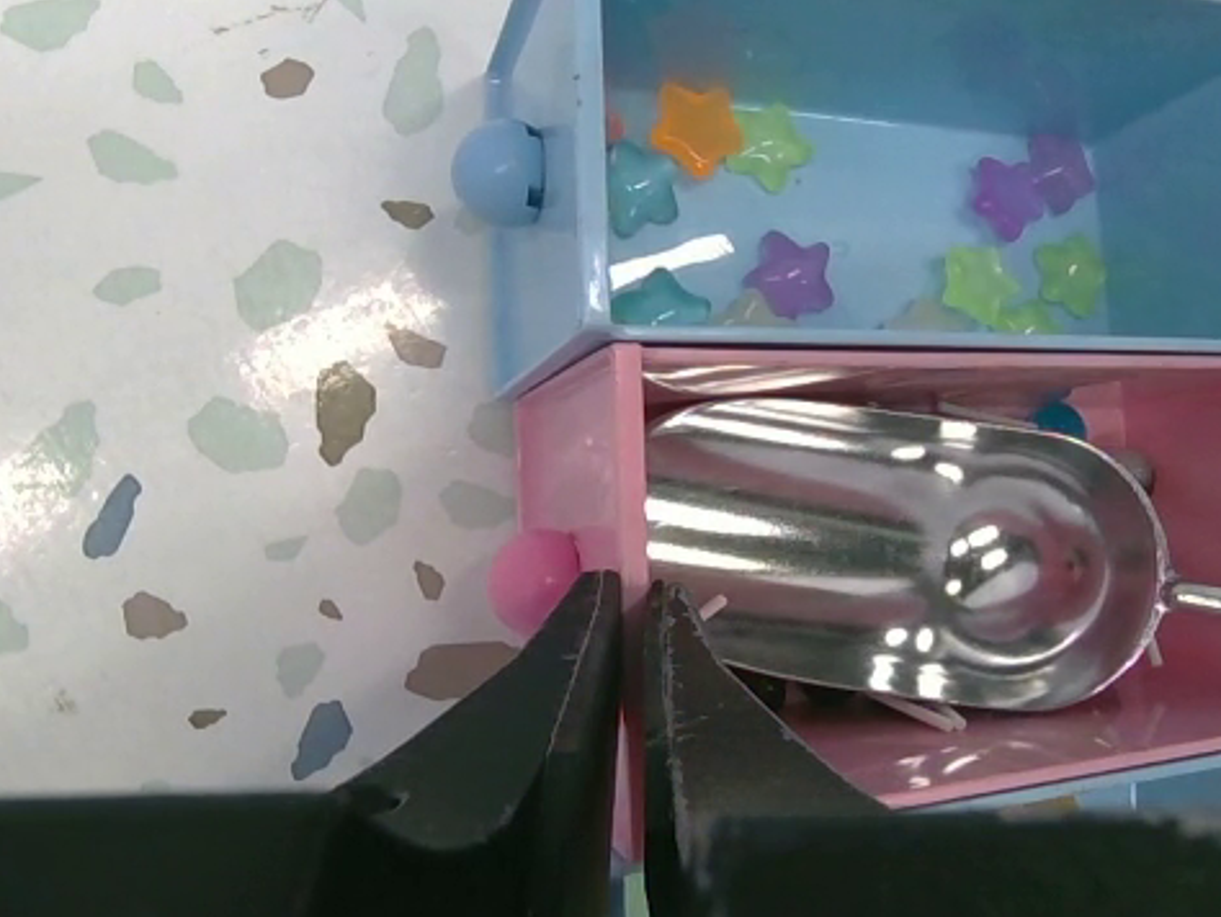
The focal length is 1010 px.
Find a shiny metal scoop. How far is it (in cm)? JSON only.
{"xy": [926, 557], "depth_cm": 20.1}
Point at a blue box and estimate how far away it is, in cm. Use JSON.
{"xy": [915, 55], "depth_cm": 22.1}
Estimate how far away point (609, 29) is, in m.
0.202
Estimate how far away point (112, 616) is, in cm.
18.6
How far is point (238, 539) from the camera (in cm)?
19.4
